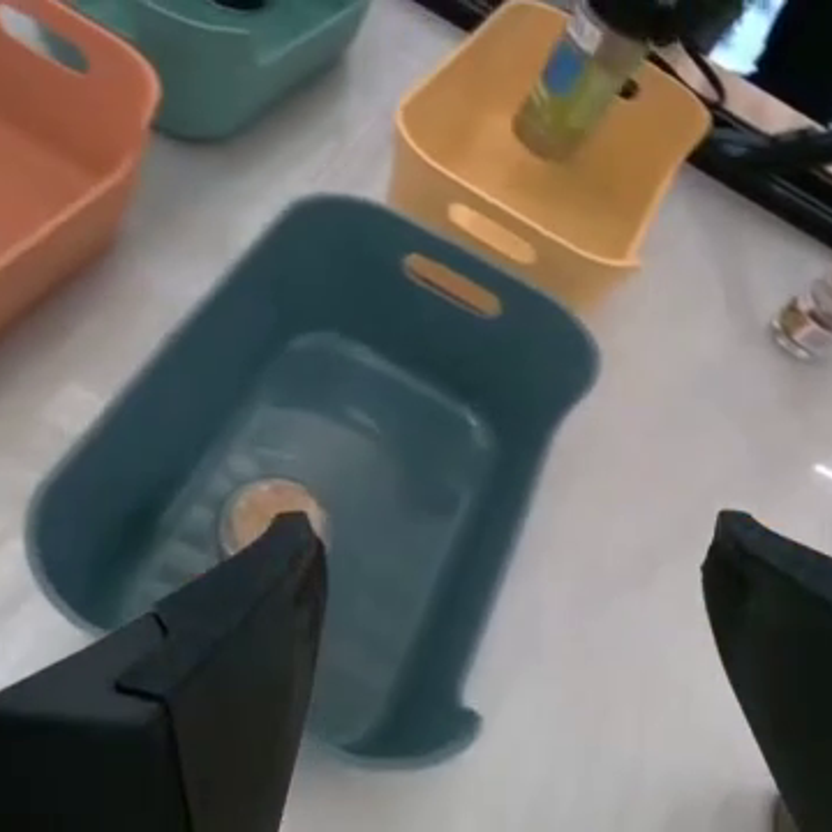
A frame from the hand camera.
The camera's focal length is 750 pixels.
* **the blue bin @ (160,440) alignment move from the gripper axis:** 114 mm left, 43 mm down
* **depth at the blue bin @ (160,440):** 272 mm
